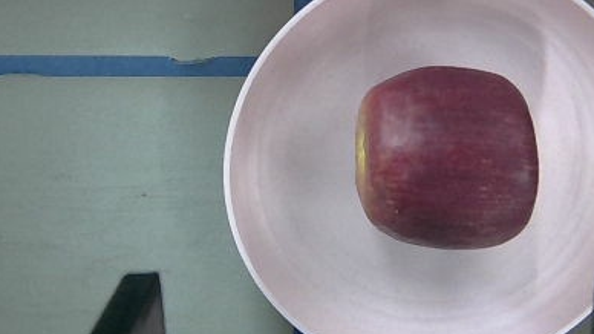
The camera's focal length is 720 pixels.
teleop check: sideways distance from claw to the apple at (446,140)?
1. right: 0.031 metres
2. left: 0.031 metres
1
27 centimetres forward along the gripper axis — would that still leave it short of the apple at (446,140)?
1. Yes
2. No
2
